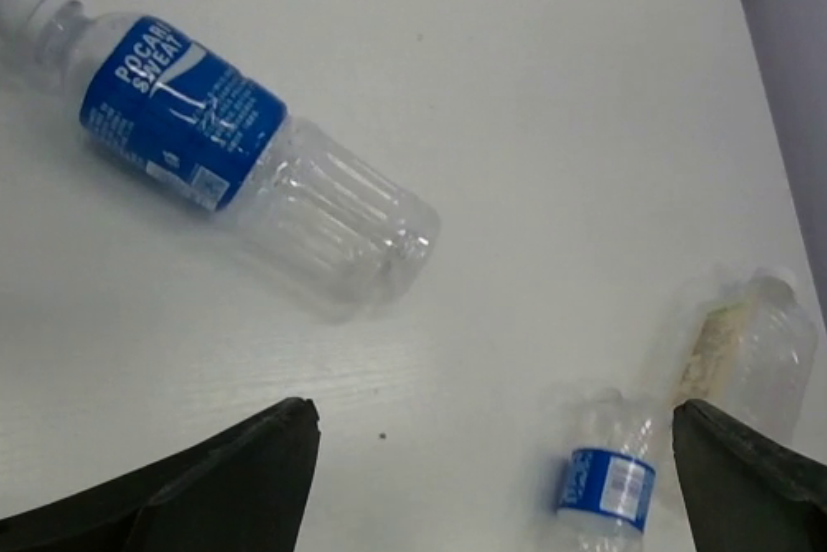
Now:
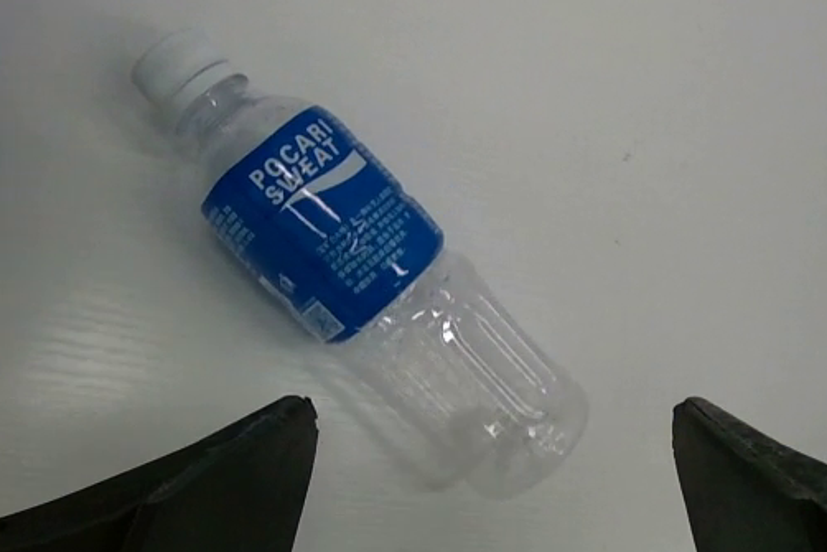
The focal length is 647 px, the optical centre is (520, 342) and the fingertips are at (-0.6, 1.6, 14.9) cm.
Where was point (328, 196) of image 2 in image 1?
[182, 81]
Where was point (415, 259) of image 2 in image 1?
[268, 121]
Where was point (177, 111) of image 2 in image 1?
[31, 41]
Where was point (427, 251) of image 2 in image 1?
[275, 113]
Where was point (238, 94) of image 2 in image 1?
[78, 17]
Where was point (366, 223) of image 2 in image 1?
[221, 96]
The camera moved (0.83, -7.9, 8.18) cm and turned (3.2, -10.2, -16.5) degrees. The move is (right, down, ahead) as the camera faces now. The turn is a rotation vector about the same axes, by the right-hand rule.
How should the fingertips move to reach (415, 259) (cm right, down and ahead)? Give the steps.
In image 1: (268, 121)
Lens distortion: small
Without the rotation = (268, 121) rotated by (-3.2, 10.2, 16.5) degrees = (458, 126)
Parallax in y = 126 - 259 = -133 px
Pixels from centre = 126 - 342 = -216 px
Depth = (focal length · move down - pixels from centre · move ahead) / parallax = (647 · (-7.9) - (-216) · 8.18) / (-133) = (-5111.3 - (-1766.88)) / (-133) = -3344.42 / (-133) = 25.1 cm
Right of the camera = (x - centre x) · depth / focal length = (415 - 520) · 25.1 / 647 = -4.1 cm
Down from the camera = (y - centre y) · depth / focal length = (259 - 342) · 25.1 / 647 = -3.2 cm
From the fingertips = (right, down, depth) - fingertips = (-4.1, -3.2, 25.1) - (-0.6, 1.6, 14.9) = (-3.5, -4.8, 10.2) cm
Between the fingers? no
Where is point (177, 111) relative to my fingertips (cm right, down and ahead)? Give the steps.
In image 1: (31, 41)
Lens distortion: small
Without the rotation = (31, 41) rotated by (-3.2, 10.2, 16.5) degrees = (285, 14)
Parallax in x = 285 - 177 = 108 px
Pixels from centre = 285 - 520 = -235 px
Depth = (focal length · move right - pixels from centre · move ahead) / parallax = (647 · 0.83 - (-235) · 8.18) / 108 = (537.01 - (-1922.3)) / 108 = 2459.31 / 108 = 22.8 cm
Right of the camera ≈ -12.3 cm
Down from the camera ≈ -8.2 cm
From the fingertips = (right, down, depth) - fingertips = (-12.3, -8.2, 22.8) - (-0.6, 1.6, 14.9) = (-11.7, -9.8, 7.9) cm
Between the fingers? no
